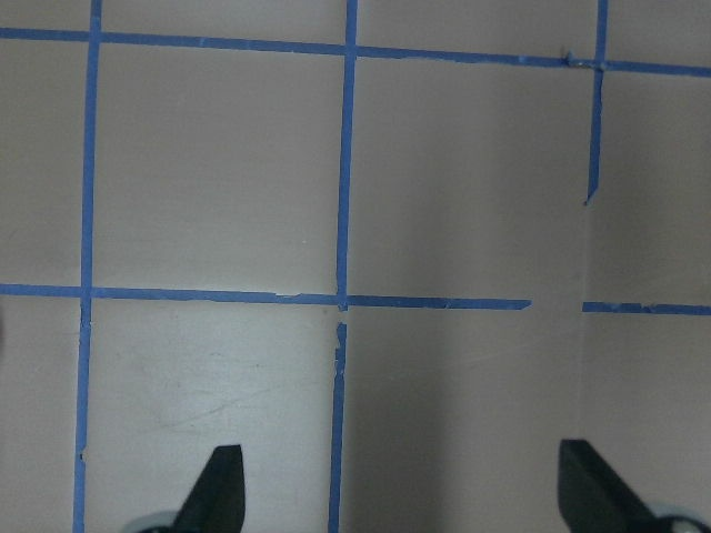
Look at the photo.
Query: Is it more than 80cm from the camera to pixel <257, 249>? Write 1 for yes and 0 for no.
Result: 0
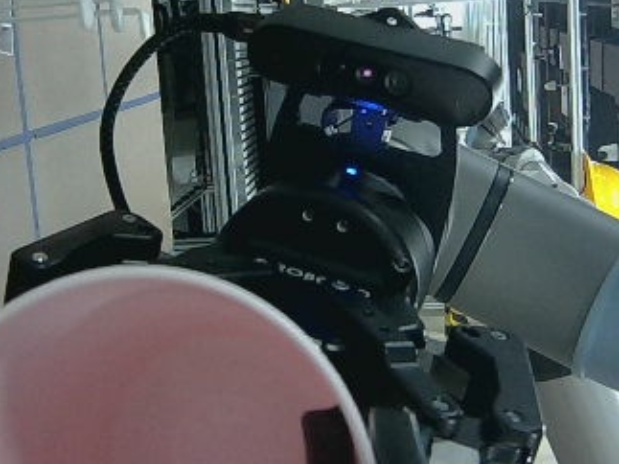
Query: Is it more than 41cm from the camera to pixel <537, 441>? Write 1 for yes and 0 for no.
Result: 0
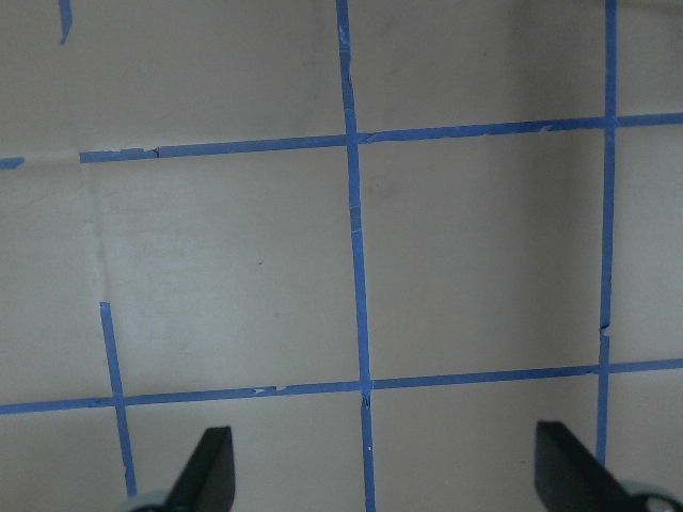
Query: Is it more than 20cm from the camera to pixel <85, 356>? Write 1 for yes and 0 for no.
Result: 1
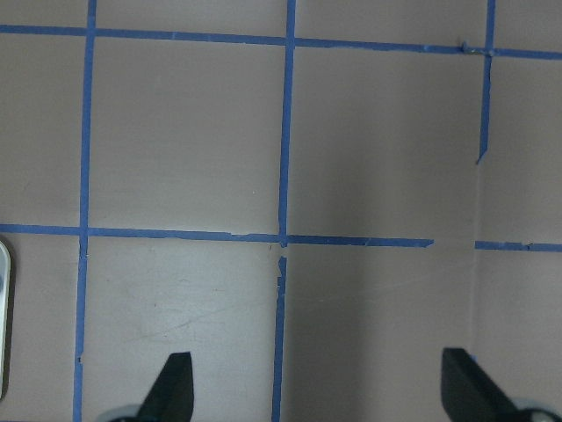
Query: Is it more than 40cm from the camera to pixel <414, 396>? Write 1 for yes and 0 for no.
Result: 1
